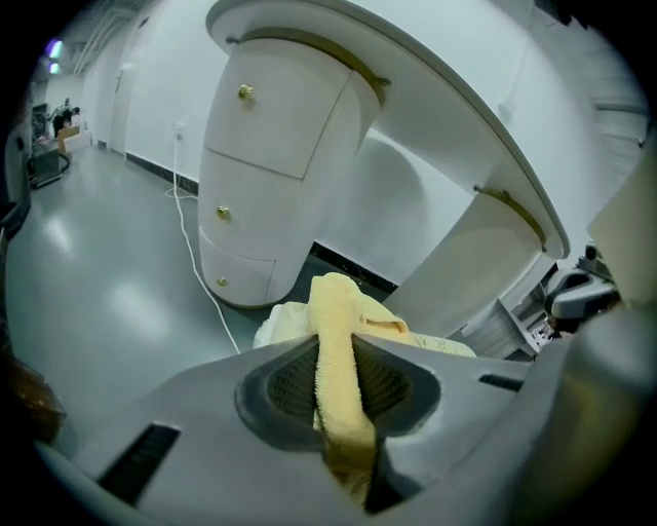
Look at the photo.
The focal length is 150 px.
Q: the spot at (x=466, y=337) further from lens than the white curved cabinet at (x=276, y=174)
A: Yes
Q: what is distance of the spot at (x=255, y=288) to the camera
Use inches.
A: 17.6 in
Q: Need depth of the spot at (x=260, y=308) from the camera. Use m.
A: 0.538 m
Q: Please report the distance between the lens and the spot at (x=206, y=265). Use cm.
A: 40.3 cm
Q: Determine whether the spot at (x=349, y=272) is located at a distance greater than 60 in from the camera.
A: No
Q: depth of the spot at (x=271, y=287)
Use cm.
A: 48.2 cm
